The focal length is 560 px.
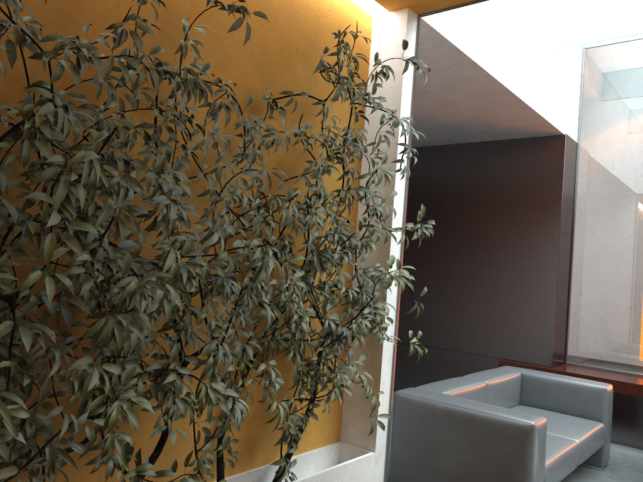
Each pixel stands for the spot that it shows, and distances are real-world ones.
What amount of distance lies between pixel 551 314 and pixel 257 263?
4.51m

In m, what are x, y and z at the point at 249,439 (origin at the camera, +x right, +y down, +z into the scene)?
(-0.35, 0.98, 2.74)

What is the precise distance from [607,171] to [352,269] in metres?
3.93

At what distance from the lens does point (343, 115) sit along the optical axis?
3248mm

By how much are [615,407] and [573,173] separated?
7.96 feet

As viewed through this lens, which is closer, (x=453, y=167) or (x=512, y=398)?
(x=512, y=398)

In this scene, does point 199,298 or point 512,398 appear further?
point 512,398

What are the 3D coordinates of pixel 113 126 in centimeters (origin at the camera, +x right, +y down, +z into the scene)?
(-70, -39, 189)

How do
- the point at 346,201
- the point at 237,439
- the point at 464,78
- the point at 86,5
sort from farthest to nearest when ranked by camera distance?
the point at 464,78, the point at 346,201, the point at 237,439, the point at 86,5

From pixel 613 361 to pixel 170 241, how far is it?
212 inches

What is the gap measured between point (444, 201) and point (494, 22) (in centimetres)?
257

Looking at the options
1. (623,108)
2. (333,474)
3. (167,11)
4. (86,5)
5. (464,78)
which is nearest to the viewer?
(86,5)

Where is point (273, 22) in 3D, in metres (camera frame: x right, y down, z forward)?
(-0.24, -1.09, 2.78)

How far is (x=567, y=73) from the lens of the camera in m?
5.79

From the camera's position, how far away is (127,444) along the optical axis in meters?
1.97

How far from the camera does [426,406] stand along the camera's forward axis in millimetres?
3492

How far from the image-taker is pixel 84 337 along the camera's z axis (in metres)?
1.54

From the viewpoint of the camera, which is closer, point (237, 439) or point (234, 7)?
point (234, 7)

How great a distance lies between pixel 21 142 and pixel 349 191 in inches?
67.5

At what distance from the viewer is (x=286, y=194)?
2.63m

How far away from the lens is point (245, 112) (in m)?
2.66

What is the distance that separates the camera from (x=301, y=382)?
2.73m

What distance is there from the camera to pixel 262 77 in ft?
8.96
